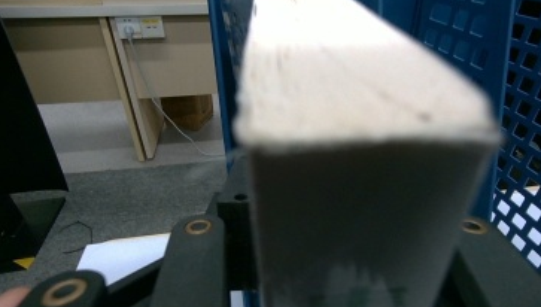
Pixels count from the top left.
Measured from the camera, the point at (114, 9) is 4.1 feet away.
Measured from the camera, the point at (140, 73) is 4.6 feet away.
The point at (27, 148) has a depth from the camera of 3.7 feet.
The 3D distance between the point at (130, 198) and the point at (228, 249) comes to 4.8 feet.
